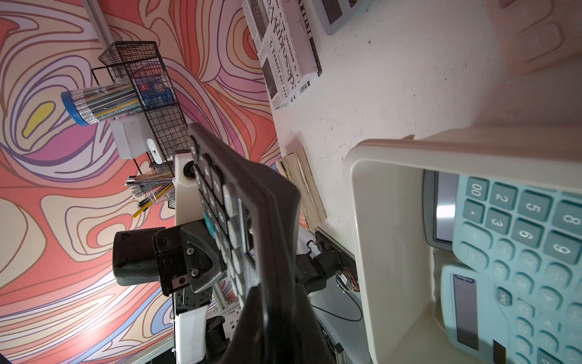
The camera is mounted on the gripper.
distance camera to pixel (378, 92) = 0.298m
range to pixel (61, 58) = 0.484m
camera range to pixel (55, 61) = 0.482m
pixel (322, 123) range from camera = 0.442m
